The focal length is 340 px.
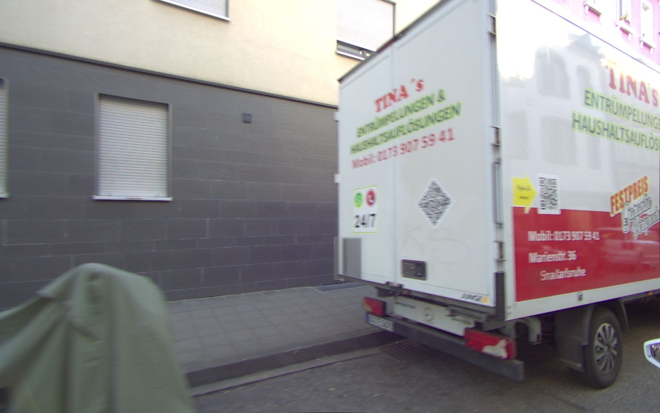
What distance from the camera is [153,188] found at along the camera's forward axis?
5079 mm

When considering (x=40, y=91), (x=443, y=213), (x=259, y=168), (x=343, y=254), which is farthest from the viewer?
(x=259, y=168)

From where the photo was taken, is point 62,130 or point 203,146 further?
point 203,146

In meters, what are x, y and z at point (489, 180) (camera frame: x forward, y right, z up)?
(2.31, 1.07, 0.18)

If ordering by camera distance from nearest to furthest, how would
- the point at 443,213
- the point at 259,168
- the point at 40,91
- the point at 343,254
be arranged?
the point at 443,213
the point at 343,254
the point at 40,91
the point at 259,168

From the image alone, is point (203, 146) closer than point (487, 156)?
No

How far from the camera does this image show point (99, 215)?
464 centimetres

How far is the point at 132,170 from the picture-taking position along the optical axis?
4923 millimetres

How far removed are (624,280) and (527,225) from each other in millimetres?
1595

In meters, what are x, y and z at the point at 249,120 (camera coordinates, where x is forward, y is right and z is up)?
(5.72, -1.41, 1.44)

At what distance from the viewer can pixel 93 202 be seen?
15.1 ft

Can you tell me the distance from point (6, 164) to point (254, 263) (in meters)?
3.43

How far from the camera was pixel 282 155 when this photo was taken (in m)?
6.04

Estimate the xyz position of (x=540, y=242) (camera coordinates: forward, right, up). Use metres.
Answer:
(2.47, 1.52, -0.24)

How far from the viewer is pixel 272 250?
5.97m

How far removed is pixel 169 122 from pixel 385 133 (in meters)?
3.50

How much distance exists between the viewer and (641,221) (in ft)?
11.2

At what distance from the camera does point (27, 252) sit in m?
4.25

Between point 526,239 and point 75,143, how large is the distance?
17.5ft

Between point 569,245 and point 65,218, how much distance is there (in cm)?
571

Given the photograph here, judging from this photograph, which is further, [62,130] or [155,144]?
[155,144]

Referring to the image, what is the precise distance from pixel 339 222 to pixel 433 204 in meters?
1.49

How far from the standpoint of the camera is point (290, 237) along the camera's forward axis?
609cm
